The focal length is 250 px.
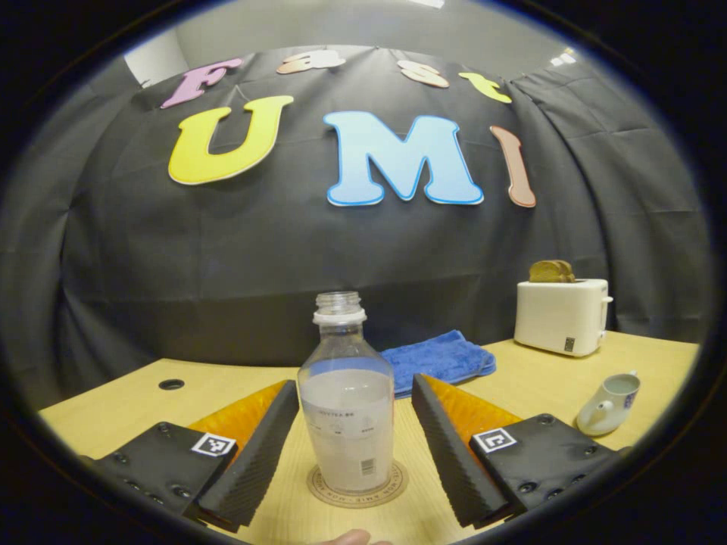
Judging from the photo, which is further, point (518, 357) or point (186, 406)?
point (518, 357)

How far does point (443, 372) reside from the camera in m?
0.375

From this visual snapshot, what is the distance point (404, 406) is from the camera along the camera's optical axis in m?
0.309

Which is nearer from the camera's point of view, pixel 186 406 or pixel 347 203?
pixel 186 406

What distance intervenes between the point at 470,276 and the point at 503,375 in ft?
0.858

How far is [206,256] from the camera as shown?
457 millimetres

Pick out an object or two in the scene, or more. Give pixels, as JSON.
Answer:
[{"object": "clear water bottle", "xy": [347, 409]}, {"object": "round coaster", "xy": [359, 499]}]

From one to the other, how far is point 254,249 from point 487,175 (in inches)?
23.83

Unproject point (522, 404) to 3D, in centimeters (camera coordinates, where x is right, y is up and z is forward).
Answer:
(24.0, -21.6, 24.6)

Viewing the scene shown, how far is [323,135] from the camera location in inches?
19.41

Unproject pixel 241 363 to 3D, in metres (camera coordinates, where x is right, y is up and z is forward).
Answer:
(-0.275, -0.237, 0.466)

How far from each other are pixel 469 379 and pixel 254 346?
44.7 centimetres

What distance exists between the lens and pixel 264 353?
471mm

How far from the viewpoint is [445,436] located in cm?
7.4

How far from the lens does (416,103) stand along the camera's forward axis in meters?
0.526

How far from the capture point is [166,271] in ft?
1.454

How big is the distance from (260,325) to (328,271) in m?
0.199
